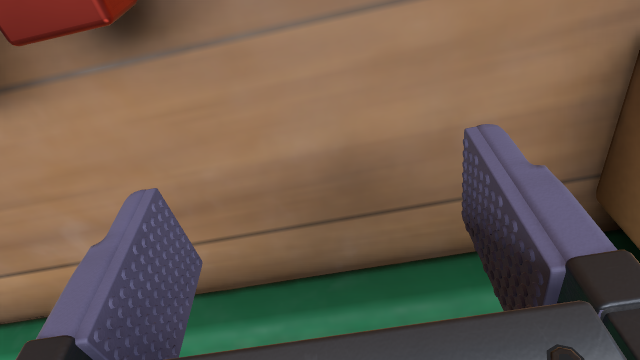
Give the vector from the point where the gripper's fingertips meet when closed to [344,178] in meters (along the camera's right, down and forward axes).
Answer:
(0.016, -0.009, 0.107)

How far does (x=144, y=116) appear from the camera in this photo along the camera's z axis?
208 mm

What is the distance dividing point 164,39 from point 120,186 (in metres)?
0.100

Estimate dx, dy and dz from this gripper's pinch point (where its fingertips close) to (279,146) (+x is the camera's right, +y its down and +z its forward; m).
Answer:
(-0.022, -0.027, 0.091)

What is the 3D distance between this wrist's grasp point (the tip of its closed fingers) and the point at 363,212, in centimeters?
12.9

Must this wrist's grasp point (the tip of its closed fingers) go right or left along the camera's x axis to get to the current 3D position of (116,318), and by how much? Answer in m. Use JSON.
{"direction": "left", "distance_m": 0.048}

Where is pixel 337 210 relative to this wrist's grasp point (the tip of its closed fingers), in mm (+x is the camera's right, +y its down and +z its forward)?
(12, 12, 123)

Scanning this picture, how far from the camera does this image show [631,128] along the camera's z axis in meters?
0.204

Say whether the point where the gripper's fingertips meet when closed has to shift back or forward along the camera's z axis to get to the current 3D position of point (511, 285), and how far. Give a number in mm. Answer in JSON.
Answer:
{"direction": "back", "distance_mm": 34}

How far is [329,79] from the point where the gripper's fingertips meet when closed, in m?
0.089

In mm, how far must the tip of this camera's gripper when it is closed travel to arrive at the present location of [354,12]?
97

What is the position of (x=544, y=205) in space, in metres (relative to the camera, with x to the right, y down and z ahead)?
(0.048, 0.005, 0.085)

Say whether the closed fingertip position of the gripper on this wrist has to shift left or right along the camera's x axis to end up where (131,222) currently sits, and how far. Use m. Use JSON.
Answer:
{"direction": "left", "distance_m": 0.053}

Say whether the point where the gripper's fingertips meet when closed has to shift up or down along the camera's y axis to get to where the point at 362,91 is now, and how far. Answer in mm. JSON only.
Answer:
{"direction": "up", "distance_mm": 53}

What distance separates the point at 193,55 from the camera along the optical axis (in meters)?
0.188

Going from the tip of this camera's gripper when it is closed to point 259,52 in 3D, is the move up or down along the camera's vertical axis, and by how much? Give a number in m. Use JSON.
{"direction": "up", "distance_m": 0.069}

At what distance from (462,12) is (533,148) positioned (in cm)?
9.6

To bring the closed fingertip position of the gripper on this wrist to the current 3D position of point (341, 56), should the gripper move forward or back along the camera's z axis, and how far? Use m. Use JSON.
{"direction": "forward", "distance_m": 0.059}

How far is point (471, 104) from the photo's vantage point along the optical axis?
0.685 ft

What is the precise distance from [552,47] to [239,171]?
0.176m
